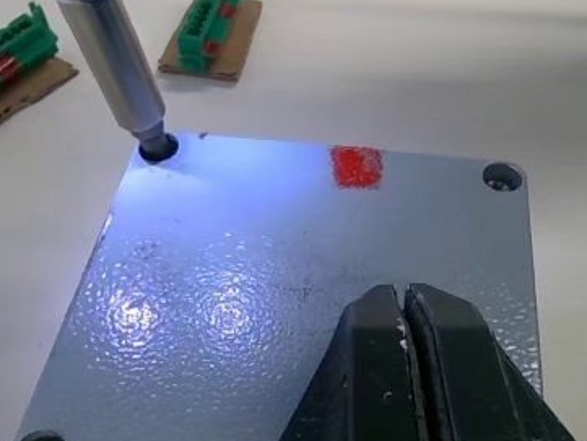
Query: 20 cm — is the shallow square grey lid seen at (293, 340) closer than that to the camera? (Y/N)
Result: Y
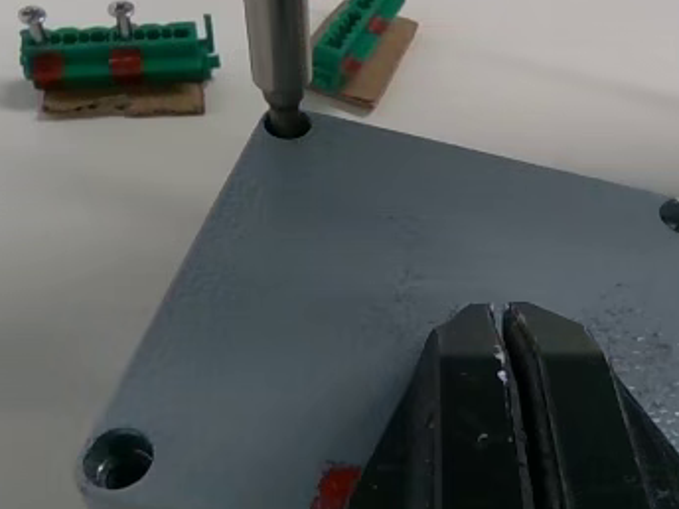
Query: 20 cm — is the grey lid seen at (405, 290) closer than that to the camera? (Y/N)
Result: Y
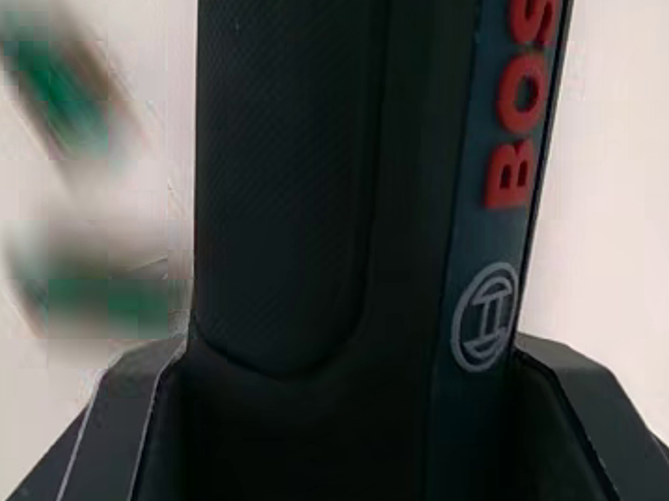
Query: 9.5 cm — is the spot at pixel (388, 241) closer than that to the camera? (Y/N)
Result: Y
